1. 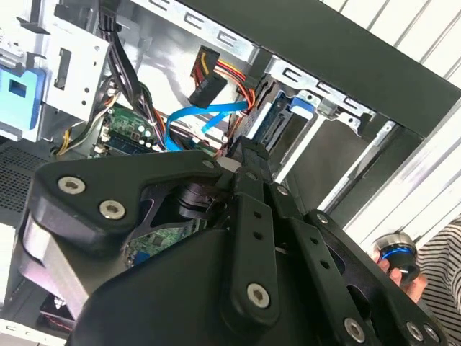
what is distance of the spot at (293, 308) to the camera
around 7.3 centimetres
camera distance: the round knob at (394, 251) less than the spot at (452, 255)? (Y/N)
Y
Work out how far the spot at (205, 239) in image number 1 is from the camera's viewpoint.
around 8.2 centimetres
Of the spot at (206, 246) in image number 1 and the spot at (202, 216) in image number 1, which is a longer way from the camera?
the spot at (202, 216) in image number 1
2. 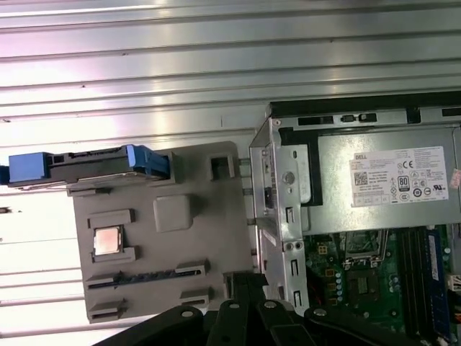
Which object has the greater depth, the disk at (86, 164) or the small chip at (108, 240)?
the small chip
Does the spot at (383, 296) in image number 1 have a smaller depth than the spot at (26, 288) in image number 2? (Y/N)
Y
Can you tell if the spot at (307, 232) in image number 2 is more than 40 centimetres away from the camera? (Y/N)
N
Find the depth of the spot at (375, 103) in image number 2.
around 21.4 centimetres
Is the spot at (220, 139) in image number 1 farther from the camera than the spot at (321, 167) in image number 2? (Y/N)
Y
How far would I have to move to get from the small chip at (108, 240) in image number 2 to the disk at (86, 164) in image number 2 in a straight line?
around 16.6 centimetres
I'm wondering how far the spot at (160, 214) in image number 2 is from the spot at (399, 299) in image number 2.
around 32.6 centimetres
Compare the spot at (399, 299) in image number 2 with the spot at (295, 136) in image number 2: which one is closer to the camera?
the spot at (295, 136) in image number 2
